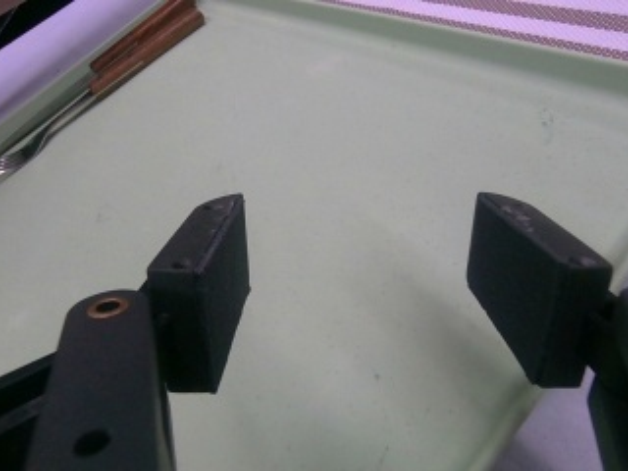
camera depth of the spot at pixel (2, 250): 0.242 m
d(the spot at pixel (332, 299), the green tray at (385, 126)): 0.086 m
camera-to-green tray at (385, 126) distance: 0.190 m
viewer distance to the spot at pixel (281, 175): 0.195 m
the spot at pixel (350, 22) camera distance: 0.243 m
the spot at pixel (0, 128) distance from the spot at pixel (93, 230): 0.166 m
